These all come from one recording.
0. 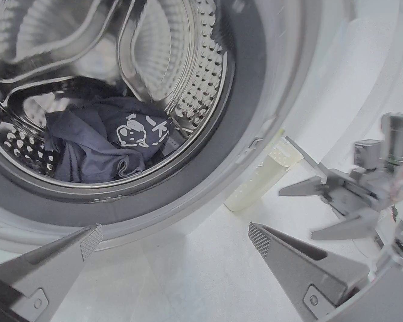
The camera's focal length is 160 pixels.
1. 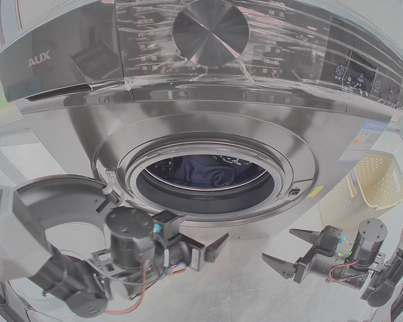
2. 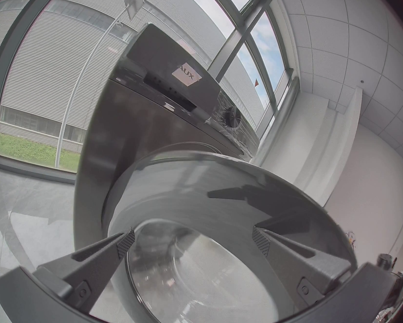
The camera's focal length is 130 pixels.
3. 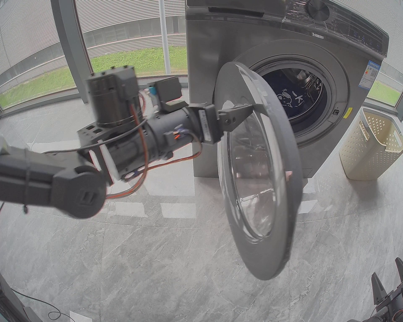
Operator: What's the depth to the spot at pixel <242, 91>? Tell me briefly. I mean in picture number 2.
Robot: About 1453 millimeters from the camera.
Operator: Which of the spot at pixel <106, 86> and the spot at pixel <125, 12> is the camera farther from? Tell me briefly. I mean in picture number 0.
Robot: That would be the spot at pixel <106, 86>.
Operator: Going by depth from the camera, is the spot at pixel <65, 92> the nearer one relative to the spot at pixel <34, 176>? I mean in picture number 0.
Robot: no
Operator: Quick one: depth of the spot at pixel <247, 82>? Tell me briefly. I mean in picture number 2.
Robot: I'd estimate 1435 millimeters.
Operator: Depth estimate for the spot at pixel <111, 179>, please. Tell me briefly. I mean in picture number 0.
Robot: I'd estimate 254 millimeters.
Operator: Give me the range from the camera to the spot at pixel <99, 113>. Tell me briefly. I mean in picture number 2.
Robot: Estimated at 155 millimeters.
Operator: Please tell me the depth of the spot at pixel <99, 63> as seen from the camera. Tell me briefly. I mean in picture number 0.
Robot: 235 millimeters or so.
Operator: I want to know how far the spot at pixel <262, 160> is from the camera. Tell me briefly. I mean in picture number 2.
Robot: 2299 millimeters.
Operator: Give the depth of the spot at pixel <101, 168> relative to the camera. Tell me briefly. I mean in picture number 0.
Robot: Roughly 247 millimeters.
